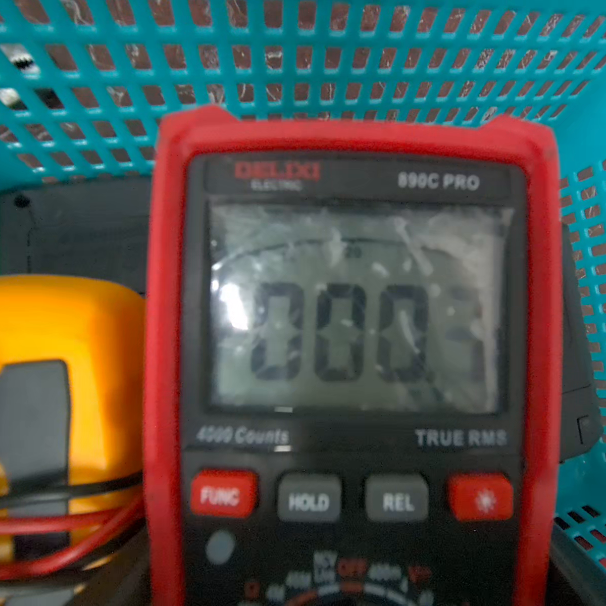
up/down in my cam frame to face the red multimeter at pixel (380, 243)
up
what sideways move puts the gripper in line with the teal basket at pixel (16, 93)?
4.2 inches to the left
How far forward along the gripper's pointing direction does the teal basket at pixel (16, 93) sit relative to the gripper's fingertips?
2.5 inches
